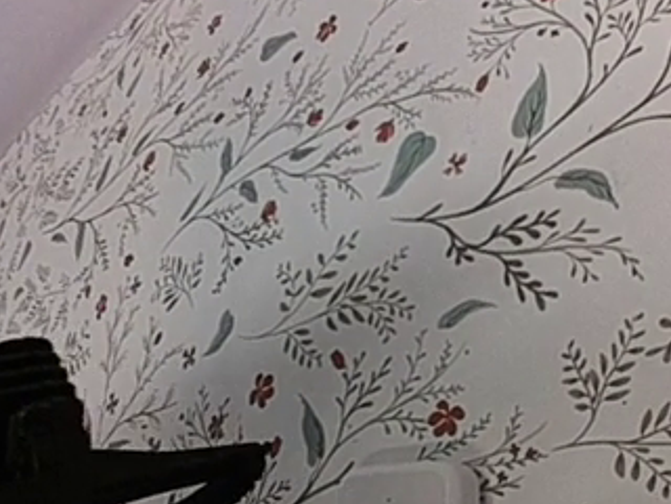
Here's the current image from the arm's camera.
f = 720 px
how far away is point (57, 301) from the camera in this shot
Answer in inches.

It's 20.9 inches away.

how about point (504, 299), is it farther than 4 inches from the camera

Yep

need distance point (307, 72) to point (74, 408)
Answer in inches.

I'd say 11.6 inches.

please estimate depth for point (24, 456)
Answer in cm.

Looks like 11.4 centimetres.

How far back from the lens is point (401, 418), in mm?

About 260 millimetres.

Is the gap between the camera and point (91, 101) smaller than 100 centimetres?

Yep

